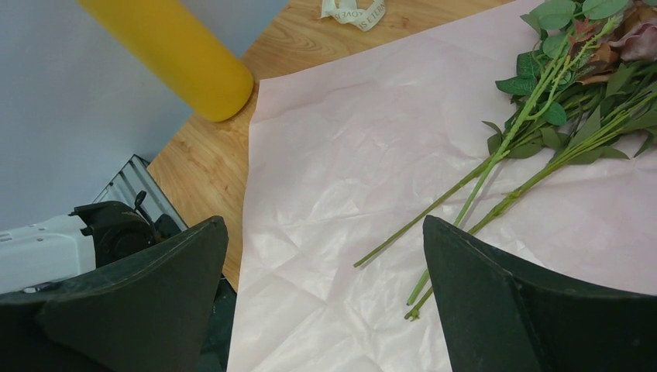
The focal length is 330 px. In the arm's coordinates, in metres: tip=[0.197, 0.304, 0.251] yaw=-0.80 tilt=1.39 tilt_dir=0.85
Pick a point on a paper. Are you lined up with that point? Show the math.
Paper: pixel (370, 133)
Spot straight below the gripper: (419, 302)
Gap right in the image: about -0.035 m
Gap up in the image: about 0.218 m
Image right, in the arm's axes = (cos(yaw), sin(yaw)) = (cos(-0.80), sin(-0.80)) = (0.697, -0.717)
Image up, in the arm's axes = (-sin(yaw), cos(yaw)) = (0.717, 0.697)
Move = gap right * image right + gap up * image up = -0.035 * (0.697, -0.717) + 0.218 * (0.717, 0.697) = (0.132, 0.177) m
New position = tip + move = (0.197, 0.304) + (0.132, 0.177) = (0.329, 0.481) m
Length of the move = sqrt(0.132^2 + 0.177^2) = 0.221 m
Lined up (within 0.02 m)? 0.221 >= 0.02, so no
